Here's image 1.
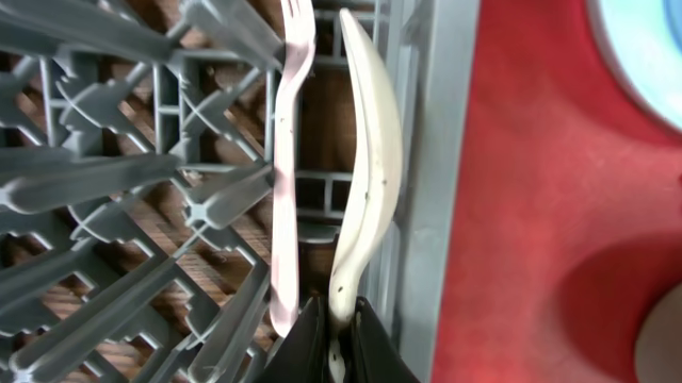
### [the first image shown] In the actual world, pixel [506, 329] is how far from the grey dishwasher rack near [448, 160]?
Around 15.7 centimetres, point to point.

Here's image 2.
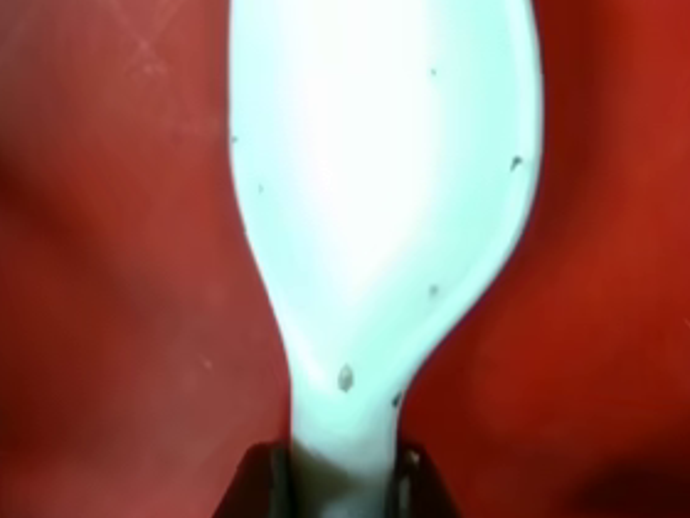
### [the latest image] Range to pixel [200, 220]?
9.3 centimetres from the camera.

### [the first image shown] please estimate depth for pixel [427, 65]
It's roughly 7.6 centimetres from the lens.

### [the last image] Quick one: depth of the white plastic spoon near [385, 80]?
Approximately 8.1 centimetres.

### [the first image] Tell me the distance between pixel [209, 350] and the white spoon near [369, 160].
Straight line: 8.1 centimetres.

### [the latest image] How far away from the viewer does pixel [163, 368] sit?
10.1 centimetres.

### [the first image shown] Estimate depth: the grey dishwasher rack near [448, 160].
About 7.9 centimetres.

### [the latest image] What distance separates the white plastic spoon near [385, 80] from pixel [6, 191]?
Around 4.8 centimetres, point to point.

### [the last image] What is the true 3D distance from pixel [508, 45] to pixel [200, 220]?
Straight line: 4.0 centimetres.

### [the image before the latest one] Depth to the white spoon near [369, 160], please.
It's roughly 8.4 centimetres from the lens.

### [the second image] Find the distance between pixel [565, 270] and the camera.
Around 8.8 centimetres.

